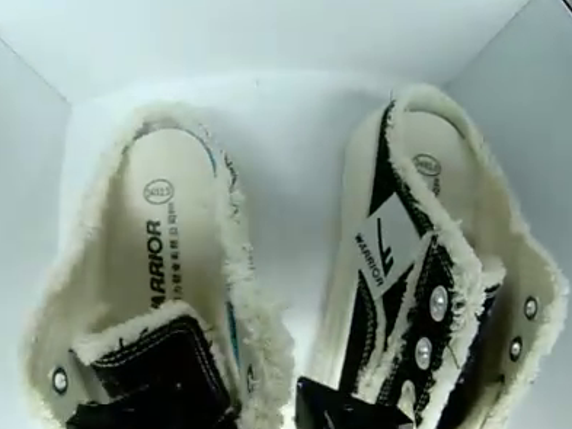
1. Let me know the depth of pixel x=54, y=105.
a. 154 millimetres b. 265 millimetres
a.
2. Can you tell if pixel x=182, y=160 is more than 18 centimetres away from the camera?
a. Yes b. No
b.
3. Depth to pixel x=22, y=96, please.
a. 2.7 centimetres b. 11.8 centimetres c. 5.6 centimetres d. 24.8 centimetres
b.
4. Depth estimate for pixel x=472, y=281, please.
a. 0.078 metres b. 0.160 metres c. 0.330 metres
a.
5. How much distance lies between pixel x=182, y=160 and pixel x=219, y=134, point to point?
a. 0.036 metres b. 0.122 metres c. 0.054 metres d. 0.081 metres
c.
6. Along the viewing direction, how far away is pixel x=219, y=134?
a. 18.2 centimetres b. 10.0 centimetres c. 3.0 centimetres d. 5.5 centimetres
a.
